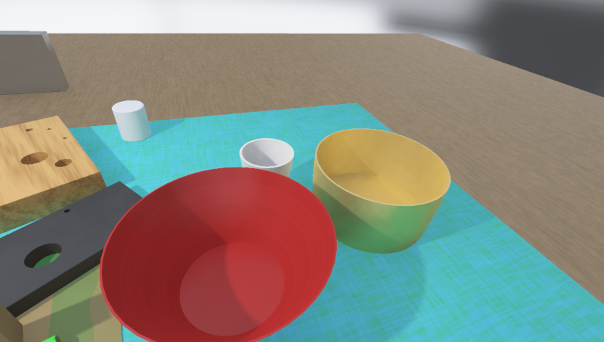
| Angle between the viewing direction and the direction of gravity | 54 degrees |
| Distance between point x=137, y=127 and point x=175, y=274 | 0.324 meters |
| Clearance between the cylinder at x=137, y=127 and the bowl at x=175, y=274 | 0.260 meters |
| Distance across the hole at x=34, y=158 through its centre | 0.031 meters |
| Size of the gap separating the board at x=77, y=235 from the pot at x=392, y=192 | 0.197 meters |
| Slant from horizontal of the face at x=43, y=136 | 0 degrees |
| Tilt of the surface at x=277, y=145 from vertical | 9 degrees |
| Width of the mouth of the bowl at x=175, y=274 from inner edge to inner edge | 0.196 meters |
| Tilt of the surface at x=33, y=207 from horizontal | 90 degrees |
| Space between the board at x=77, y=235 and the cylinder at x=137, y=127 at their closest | 0.140 meters |
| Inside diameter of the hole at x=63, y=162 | 0.020 meters |
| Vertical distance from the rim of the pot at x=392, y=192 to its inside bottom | 0.081 meters |
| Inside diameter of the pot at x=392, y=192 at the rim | 0.169 meters |
